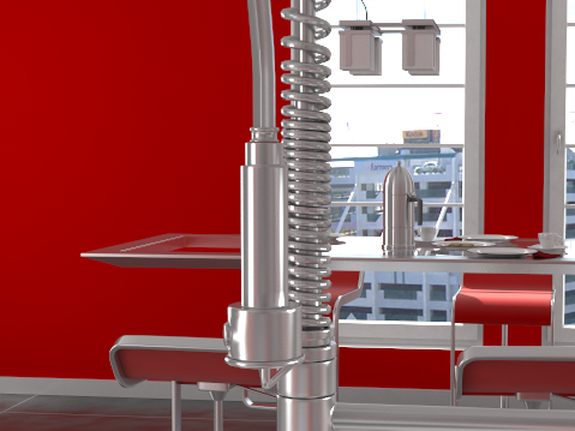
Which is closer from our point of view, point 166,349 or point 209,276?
point 166,349

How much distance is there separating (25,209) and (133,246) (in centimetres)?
249

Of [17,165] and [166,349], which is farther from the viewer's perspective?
[17,165]

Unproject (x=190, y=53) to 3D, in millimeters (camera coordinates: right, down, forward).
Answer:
(-501, -844, 5638)

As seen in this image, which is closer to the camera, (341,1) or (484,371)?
(484,371)

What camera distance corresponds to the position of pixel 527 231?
5.31m

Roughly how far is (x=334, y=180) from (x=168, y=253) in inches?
95.8

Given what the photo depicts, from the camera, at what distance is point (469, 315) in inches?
162

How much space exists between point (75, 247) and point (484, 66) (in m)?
2.38

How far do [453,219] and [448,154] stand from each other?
1.11 feet

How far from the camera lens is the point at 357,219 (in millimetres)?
5621

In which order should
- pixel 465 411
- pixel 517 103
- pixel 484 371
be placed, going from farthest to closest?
1. pixel 517 103
2. pixel 484 371
3. pixel 465 411

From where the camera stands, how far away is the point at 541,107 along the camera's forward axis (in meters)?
5.26

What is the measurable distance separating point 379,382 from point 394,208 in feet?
7.41

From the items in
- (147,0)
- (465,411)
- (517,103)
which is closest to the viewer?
(465,411)

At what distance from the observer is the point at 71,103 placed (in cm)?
579

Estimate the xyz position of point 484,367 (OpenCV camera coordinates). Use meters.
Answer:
(0.47, 0.36, 2.50)

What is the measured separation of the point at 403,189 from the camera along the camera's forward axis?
136 inches

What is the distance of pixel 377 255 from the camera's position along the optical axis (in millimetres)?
3226

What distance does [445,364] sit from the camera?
5.44 metres

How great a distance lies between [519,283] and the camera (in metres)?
4.40

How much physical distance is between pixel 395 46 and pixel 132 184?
5.14ft

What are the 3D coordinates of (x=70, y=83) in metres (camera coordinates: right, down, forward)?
(-1.14, -0.70, 5.79)
